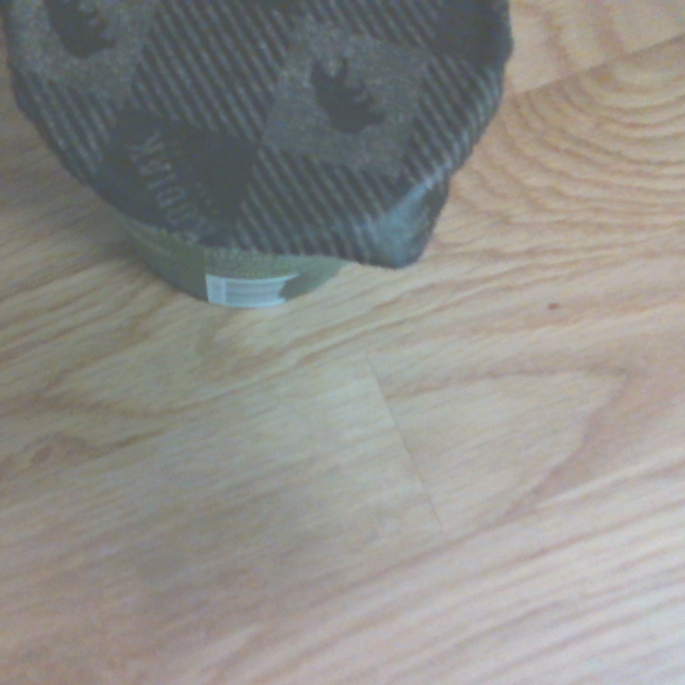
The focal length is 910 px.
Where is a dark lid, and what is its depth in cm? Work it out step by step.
Pixel: (285, 127)
Edges: (43, 133), (482, 133)
Span in the image = 482 - 43 = 439 px
Real span ≈ 7.3 cm
Depth = focal length · real span / span in the image = 910 · 7.3 / 439 = 15.1 cm
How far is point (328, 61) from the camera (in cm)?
15.6
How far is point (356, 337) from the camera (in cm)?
22.3
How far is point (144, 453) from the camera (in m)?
0.215
